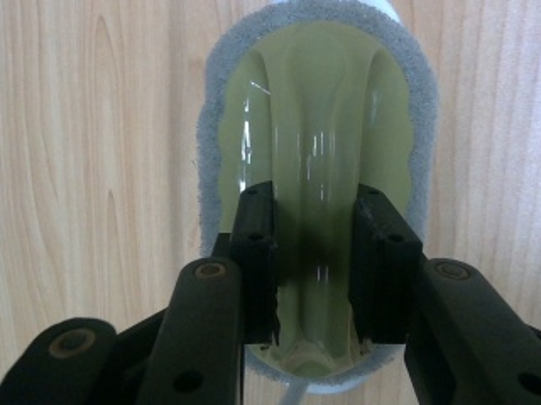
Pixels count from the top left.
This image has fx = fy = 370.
closer: pixel 514,237 or pixel 70,58:
Pixel 514,237
pixel 308,44 distance from lens:
9 cm
more distant: pixel 332,279 or pixel 134,297:
Pixel 134,297
depth of pixel 450,53:
14 cm
spatial distance pixel 308,44 to pixel 70,58:
18 cm
straight-line distance pixel 514,237 to pixel 306,289:
10 cm
pixel 306,289 range from camera:
10 cm
